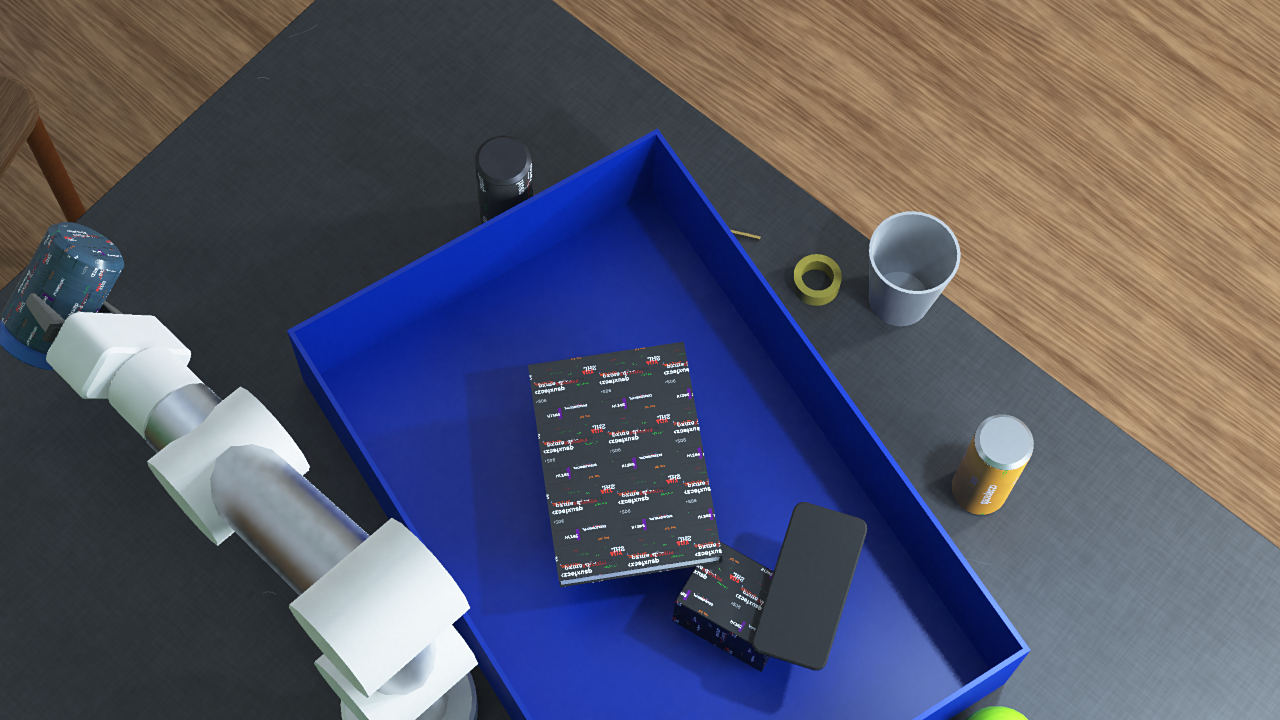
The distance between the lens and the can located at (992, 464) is 185 cm.
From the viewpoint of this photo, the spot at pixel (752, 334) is 203 cm away.
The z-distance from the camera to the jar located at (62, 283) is 182 cm.
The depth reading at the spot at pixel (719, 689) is 190 cm.
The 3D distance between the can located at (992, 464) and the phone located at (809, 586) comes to 20 cm.
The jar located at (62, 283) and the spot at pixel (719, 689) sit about 69 cm from each other.
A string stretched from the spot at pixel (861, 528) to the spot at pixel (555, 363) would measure 32 cm.
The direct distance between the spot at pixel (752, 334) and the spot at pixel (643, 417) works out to 18 cm.
